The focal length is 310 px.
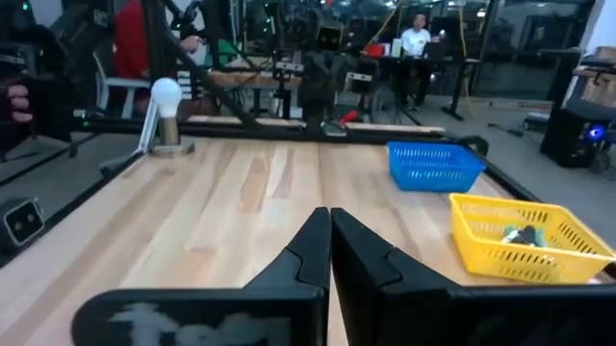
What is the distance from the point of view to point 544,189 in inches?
95.57

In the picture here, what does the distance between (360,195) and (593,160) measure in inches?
136.65

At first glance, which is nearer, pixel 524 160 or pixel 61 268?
pixel 61 268

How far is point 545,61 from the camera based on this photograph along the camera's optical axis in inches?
158.11

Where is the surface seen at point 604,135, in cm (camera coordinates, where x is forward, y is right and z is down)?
(277.8, 268.0, -32.6)

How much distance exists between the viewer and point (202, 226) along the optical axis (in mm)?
440

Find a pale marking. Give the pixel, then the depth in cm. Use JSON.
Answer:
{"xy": [144, 314], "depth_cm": 3.4}

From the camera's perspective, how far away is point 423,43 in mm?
3585

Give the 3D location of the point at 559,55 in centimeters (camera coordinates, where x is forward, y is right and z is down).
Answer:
(383.1, 314.1, -143.7)

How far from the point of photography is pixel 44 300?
0.312 m

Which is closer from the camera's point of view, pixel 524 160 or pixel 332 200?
pixel 332 200

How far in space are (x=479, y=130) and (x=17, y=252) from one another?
162.08 inches

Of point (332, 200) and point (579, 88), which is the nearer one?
point (332, 200)

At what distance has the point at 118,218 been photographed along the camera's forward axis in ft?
1.463

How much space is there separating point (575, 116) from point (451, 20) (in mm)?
1683

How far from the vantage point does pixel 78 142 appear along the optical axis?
2883mm

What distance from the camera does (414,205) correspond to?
522 mm

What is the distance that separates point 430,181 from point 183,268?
16.58 inches
